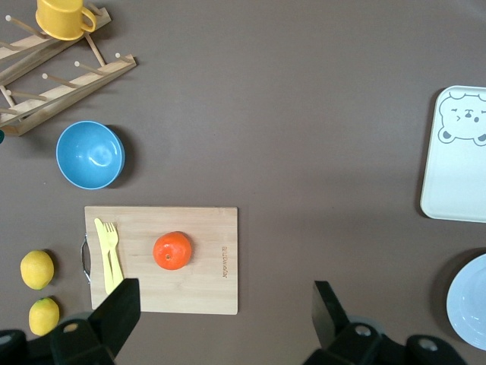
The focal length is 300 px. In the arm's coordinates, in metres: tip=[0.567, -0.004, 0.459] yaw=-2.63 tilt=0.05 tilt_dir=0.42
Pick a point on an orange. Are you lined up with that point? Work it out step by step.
Orange: pixel (172, 250)
Where the gripper would land: (251, 196)
Offset right in the image: about -0.153 m
Offset up in the image: about -0.095 m
Image right, in the arm's axes = (cos(yaw), sin(yaw)) = (cos(-2.63), sin(-2.63)) = (-0.872, -0.490)
Image up, in the arm's axes = (-sin(yaw), cos(yaw)) = (0.490, -0.872)
Move = offset right * image right + offset up * image up = -0.153 * (-0.872, -0.490) + (-0.095) * (0.490, -0.872) = (0.087, 0.158) m
New position = tip + move = (0.567, -0.004) + (0.087, 0.158) = (0.654, 0.154) m
Distance to move = sqrt(0.087^2 + 0.158^2) = 0.180 m
Lined up (within 0.02 m)? 0.180 >= 0.02, so no
